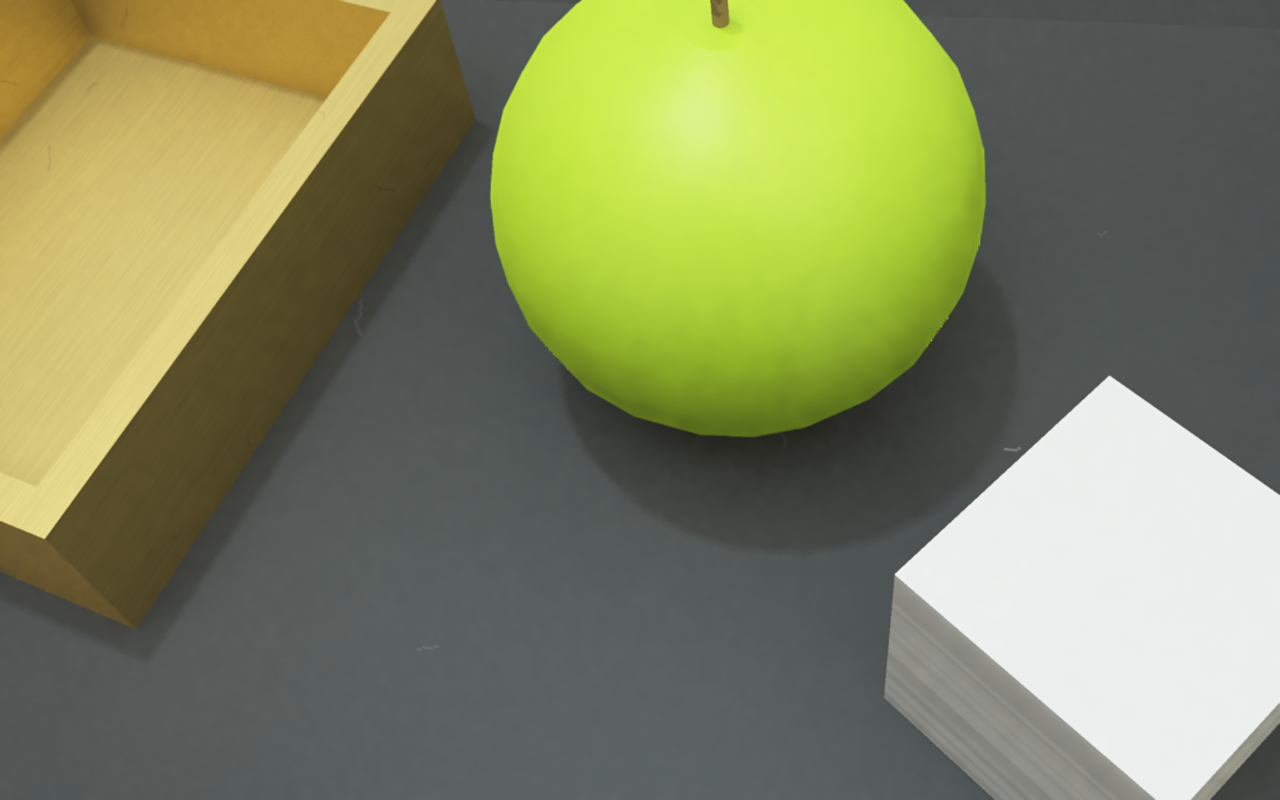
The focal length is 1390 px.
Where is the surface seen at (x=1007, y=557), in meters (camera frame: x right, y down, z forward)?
(0.048, 0.020, 0.180)

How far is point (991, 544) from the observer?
18.1 cm

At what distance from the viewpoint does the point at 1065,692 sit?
17.0 centimetres

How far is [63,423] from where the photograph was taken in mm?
260

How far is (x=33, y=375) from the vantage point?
0.878ft

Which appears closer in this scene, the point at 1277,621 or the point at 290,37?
the point at 1277,621

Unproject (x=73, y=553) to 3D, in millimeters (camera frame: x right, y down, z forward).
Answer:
(-88, 24, 217)

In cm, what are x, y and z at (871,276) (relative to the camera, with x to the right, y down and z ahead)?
(3.3, -1.7, 19.6)

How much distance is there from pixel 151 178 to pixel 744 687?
0.17m

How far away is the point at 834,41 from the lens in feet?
0.64

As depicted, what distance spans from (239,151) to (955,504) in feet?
0.55

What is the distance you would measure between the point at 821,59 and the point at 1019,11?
12.2 centimetres

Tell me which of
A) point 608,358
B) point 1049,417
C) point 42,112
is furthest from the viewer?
point 42,112

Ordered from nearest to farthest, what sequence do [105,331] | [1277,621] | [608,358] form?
[1277,621], [608,358], [105,331]

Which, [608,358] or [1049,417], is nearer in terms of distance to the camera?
[608,358]

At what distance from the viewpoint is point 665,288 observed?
0.20 metres

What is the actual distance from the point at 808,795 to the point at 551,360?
9.3 centimetres

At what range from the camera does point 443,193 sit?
0.937 ft

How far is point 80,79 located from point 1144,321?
0.23 metres

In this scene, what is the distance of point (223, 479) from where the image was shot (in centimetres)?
24.9

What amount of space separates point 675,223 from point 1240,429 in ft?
0.36

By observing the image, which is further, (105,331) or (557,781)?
(105,331)

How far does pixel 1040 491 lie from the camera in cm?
18.5
